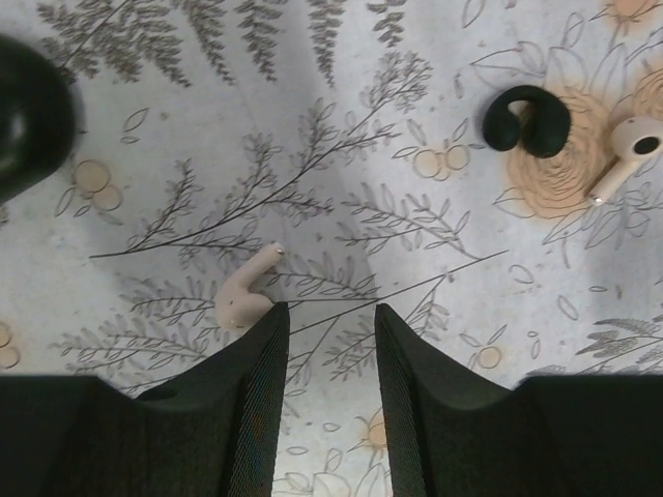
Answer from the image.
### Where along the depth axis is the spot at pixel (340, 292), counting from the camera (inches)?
about 6.0 inches

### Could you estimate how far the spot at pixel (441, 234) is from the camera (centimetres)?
about 15.3 centimetres

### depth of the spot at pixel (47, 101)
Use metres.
about 0.115 metres

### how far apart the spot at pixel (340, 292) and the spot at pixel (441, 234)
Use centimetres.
about 4.0 centimetres

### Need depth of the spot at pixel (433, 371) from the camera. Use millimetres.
about 86 millimetres

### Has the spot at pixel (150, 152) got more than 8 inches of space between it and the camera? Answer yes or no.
no

